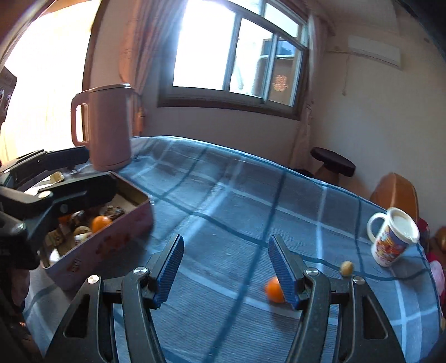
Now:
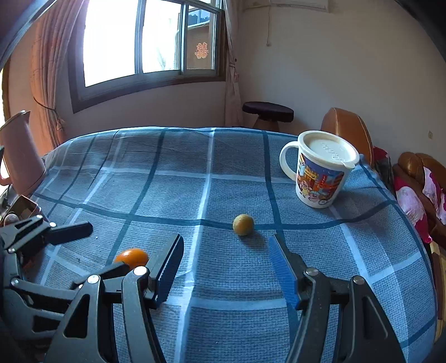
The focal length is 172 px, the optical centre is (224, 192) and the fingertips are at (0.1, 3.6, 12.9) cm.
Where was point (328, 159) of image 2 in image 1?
[403, 233]
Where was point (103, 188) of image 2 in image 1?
[226, 206]
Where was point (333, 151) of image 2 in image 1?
[405, 227]
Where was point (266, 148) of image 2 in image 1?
[359, 212]
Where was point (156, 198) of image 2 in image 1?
[282, 232]
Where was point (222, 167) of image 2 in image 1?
[328, 219]
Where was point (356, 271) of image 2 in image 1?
[399, 312]
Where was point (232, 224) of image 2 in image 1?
[340, 267]
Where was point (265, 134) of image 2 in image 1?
[359, 199]
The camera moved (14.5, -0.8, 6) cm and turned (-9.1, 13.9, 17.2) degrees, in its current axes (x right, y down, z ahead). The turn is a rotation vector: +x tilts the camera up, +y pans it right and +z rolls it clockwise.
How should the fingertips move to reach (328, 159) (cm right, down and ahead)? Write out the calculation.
In image 1: (403, 233)
Lens distortion: too large to triangulate
Estimated depth ≈ 18.7 cm
Right of the camera ≈ 13.2 cm
Down from the camera ≈ -4.2 cm
Offset = (right, down, depth) − fingertips = (13.2, -4.2, 18.7) − (0.1, 3.6, 12.9) = (13.1, -7.8, 5.8) cm
Between the fingers? no
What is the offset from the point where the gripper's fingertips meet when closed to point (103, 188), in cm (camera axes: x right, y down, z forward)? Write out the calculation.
In image 1: (226, 206)
Lens distortion: too large to triangulate
Estimated depth ≈ 25.3 cm
Right of the camera ≈ -21.9 cm
Down from the camera ≈ -0.6 cm
Offset = (right, down, depth) − fingertips = (-21.9, -0.6, 25.3) − (0.1, 3.6, 12.9) = (-22.0, -4.2, 12.4) cm
Between the fingers? no
